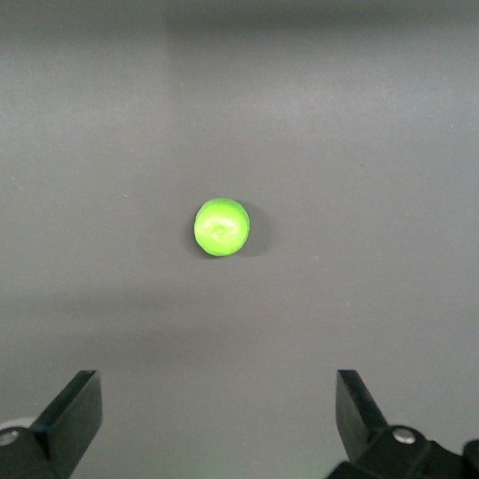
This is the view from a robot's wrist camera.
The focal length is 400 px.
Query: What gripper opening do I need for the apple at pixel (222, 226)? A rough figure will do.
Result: 76 millimeters.
